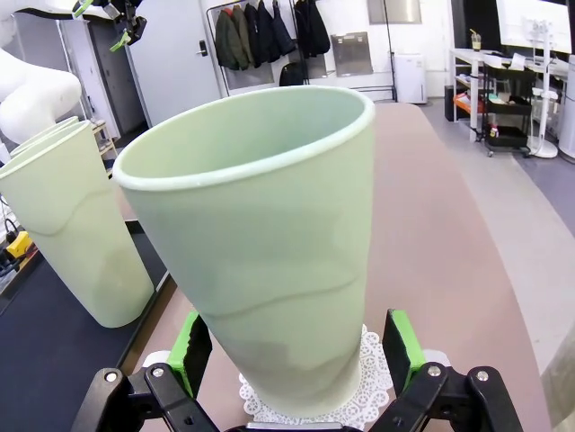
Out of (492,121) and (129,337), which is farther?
(492,121)

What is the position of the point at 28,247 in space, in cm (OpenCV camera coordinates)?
(-65.2, 4.9, 63.2)

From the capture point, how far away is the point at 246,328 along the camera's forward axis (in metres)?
0.105

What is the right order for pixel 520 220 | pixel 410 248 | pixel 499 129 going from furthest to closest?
1. pixel 499 129
2. pixel 520 220
3. pixel 410 248

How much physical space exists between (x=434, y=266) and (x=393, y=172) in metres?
0.170

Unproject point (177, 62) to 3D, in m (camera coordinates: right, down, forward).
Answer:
(-1.427, -2.113, 3.664)

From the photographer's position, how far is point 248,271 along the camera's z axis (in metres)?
0.086

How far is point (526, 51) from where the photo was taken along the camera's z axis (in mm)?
1892

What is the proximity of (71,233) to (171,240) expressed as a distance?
157 millimetres

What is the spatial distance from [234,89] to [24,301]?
4061 mm

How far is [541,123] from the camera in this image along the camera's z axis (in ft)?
6.237

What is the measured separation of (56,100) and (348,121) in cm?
71.9

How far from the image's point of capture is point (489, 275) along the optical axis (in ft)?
0.730

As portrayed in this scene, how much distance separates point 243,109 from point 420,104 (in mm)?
3837

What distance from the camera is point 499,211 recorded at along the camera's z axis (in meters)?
1.618

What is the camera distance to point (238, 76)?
3.785 metres

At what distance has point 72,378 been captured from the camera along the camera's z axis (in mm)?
203

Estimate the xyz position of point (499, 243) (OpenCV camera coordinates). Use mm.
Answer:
(1082, 83, 1427)

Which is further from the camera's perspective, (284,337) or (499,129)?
(499,129)

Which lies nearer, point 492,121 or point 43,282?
point 43,282

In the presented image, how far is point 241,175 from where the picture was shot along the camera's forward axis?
6.9 centimetres

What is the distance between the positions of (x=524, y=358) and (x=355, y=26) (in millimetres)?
3890

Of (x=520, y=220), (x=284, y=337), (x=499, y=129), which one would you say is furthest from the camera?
(x=499, y=129)
